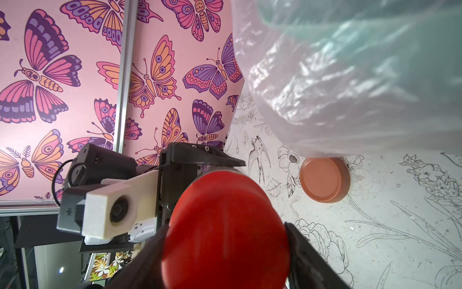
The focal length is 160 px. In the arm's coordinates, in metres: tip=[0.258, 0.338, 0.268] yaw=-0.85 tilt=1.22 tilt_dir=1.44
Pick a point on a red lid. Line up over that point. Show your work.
Red lid: at (225, 230)
Where the gripper would land: (401, 217)
Gap right in the picture ≈ 0.023 m (measured parallel to the ground, though from here the point appears left of the landing spot)
Gap up in the picture ≈ 0.006 m (measured parallel to the ground, though from here the point appears below the landing spot)
Picture right, in the arm's axes = (cos(yaw), sin(yaw)) = (cos(-0.85), sin(-0.85)) = (0.660, -0.751)
Picture up, in the arm's axes = (-sin(yaw), cos(yaw)) = (0.751, 0.660)
Move = gap right * picture right + gap up * picture up = 0.023 * (0.660, -0.751) + 0.006 * (0.751, 0.660) = (0.020, -0.013) m
Target = tip + move = (0.258, 0.338) + (0.020, -0.013) = (0.278, 0.325) m
Length of the move = sqrt(0.020^2 + (-0.013)^2) = 0.024 m
Lined up before moving (within 0.02 m)? 0.024 >= 0.02, so no
